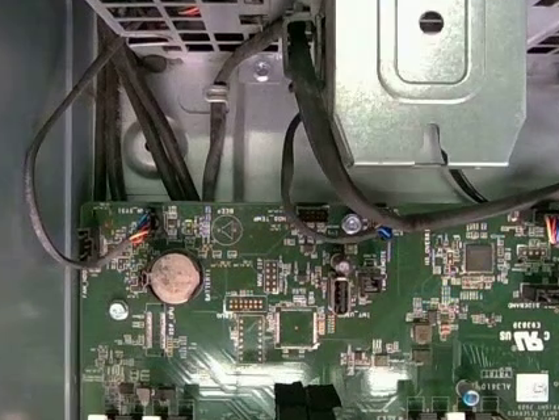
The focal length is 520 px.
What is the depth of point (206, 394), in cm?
21.0
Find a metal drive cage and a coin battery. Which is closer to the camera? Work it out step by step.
Metal drive cage: at (431, 12), depth ≈ 12.9 cm
Coin battery: at (175, 276), depth ≈ 20.4 cm
Depths: 12.9 < 20.4
Closer: metal drive cage
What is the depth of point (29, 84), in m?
0.17
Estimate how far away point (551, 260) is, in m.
0.21
